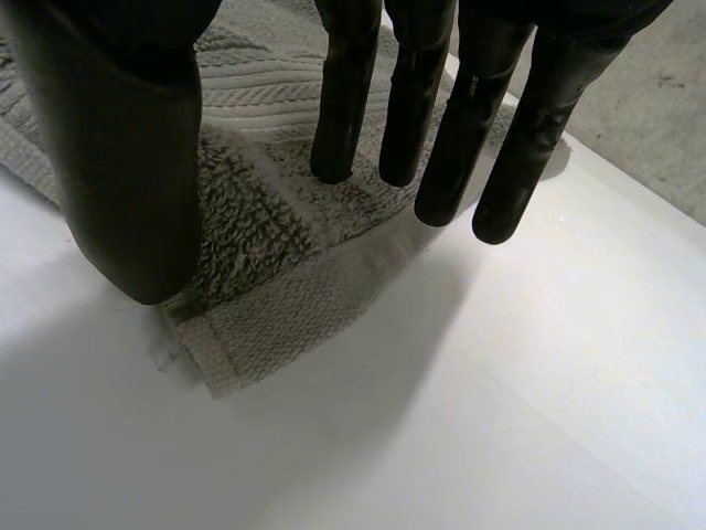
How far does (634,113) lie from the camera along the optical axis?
54.1cm

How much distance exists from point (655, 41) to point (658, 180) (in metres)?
0.168

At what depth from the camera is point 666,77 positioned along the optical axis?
0.513 metres

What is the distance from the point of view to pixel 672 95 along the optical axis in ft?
1.698

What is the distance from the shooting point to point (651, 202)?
518 mm

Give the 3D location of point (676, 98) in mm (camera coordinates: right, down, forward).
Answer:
(393, -195, 517)

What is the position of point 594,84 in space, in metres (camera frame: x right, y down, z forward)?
(0.312, -0.226, 0.549)

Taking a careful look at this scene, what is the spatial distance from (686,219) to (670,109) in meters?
0.136

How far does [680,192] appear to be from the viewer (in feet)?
1.819

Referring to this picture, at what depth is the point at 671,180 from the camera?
55.3cm

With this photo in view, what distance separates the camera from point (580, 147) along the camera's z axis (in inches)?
22.24

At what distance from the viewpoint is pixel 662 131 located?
0.536m

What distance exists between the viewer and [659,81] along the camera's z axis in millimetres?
518

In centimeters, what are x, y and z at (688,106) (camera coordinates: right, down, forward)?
(40.6, -18.5, 51.5)
